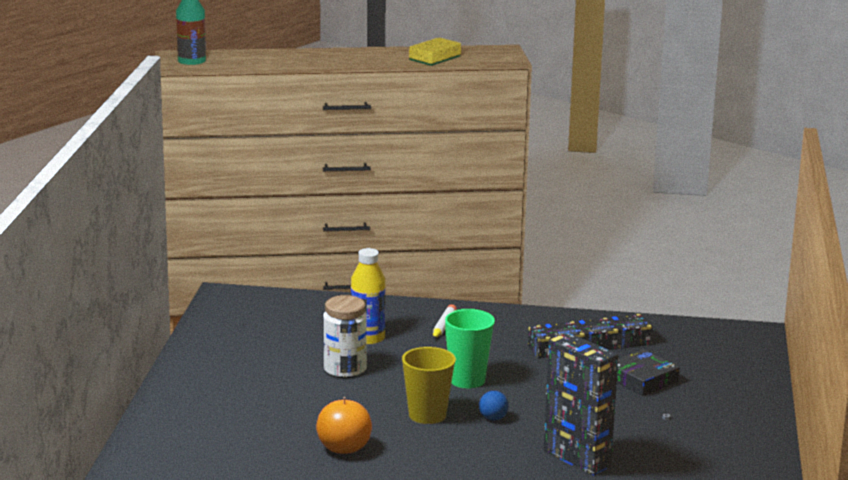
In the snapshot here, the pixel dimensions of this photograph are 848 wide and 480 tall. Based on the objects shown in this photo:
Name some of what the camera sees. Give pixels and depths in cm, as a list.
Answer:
- bottle [371, 293]: 291.5 cm

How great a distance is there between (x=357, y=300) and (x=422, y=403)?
0.731 ft

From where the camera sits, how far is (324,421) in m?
2.591

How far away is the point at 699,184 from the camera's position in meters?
5.833

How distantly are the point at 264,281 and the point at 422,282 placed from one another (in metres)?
0.390

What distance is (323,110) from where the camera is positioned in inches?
174.00

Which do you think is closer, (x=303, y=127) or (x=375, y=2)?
(x=303, y=127)

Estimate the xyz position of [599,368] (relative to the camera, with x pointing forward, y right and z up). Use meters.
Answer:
(2.511, 0.236, -0.173)

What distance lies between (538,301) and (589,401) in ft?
8.341

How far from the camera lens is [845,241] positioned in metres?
5.522

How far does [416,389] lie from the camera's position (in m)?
2.680

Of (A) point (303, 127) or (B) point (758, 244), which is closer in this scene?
(A) point (303, 127)

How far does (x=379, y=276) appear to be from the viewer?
291.8 cm

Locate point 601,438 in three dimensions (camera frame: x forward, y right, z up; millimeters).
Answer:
(2561, 243, -272)

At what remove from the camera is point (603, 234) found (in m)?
5.537

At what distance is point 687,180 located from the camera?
5.833m

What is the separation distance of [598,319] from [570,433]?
1.357ft

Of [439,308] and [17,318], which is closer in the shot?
[17,318]
